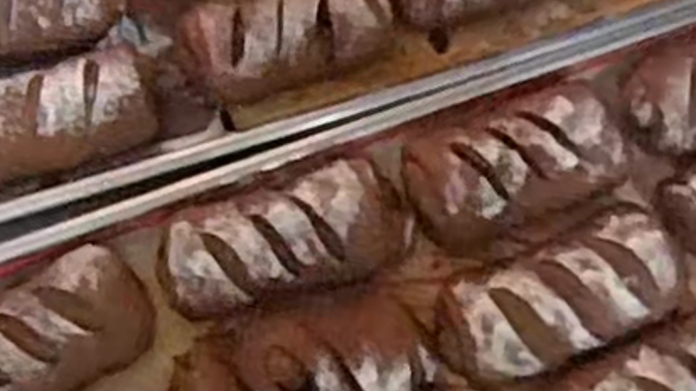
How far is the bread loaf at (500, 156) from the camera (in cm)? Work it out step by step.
Endpoints: (411, 206), (617, 122)
Physical size ≈ 10.9 cm
Size in the image = √((617 − 411)² + (206 − 122)²) = 222 px
Focal length ≈ 1160 px
Distance from the camera = focal length × physical size / size in the image = 1160 × 10.9 / 222 = 57.0 cm
